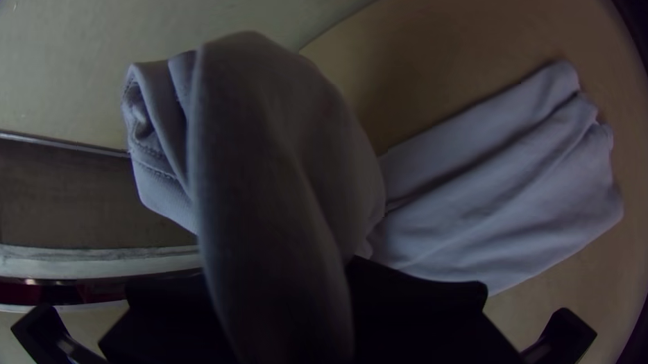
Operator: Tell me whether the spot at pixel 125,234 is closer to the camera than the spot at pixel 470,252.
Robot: No.
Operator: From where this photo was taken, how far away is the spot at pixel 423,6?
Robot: It's about 25 centimeters away.
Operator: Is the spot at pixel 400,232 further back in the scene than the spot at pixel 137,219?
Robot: No.
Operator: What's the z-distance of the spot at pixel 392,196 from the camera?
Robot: That's 26 centimeters.
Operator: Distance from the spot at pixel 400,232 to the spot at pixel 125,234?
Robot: That's roughly 53 centimeters.
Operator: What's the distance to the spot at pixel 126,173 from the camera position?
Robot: 41 centimeters from the camera.
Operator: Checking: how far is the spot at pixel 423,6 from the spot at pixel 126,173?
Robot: approx 65 centimeters
